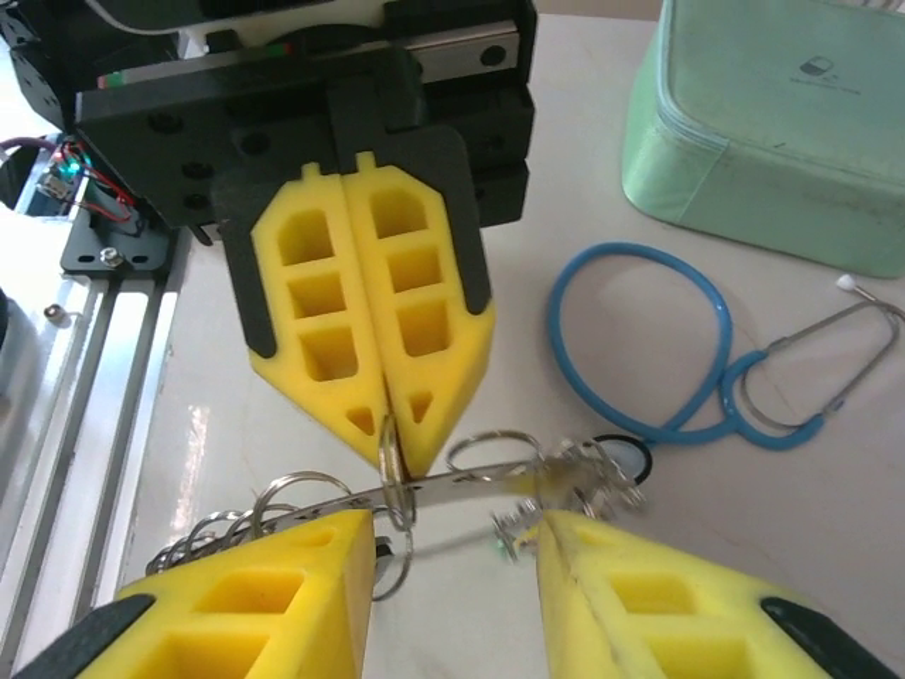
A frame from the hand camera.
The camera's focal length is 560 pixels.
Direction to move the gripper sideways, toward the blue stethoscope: right.
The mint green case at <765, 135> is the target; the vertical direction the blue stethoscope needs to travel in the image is up.
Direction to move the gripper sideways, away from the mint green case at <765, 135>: left.
